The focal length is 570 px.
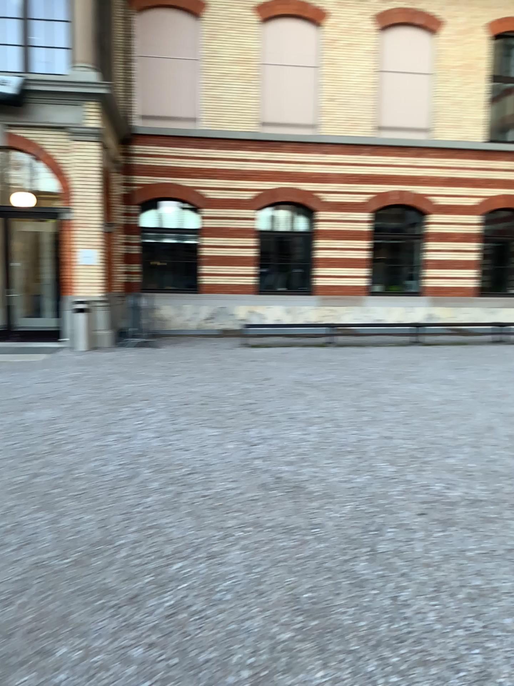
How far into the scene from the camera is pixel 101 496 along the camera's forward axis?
13.0 feet

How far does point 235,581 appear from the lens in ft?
9.44

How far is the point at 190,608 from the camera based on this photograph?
2.65 m

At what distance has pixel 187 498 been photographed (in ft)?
12.9

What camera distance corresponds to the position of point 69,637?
2443mm

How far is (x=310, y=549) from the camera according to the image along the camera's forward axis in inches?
127

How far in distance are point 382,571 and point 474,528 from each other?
2.83ft

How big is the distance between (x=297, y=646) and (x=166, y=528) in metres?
1.32

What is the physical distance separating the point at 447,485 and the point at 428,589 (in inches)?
58.6

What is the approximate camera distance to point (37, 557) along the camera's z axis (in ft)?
10.3

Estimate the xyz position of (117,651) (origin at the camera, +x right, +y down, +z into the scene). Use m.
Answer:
(-0.58, 1.31, 2.36)

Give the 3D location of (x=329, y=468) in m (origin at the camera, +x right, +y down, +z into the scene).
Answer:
(0.59, 1.07, 4.54)

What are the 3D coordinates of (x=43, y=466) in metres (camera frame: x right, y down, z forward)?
(-1.69, 1.04, 4.49)

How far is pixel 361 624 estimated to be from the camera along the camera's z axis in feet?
8.36

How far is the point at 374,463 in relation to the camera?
4652 mm
